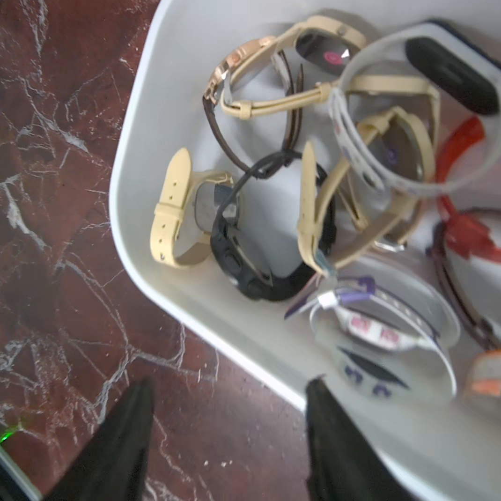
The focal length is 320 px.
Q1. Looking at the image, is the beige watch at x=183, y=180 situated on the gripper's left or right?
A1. left

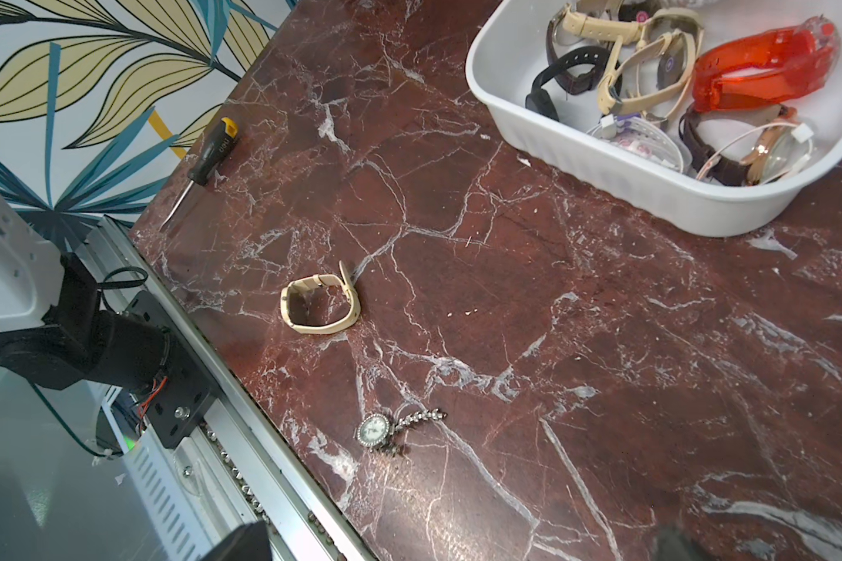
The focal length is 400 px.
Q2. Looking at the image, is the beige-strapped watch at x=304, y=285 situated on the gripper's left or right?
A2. left

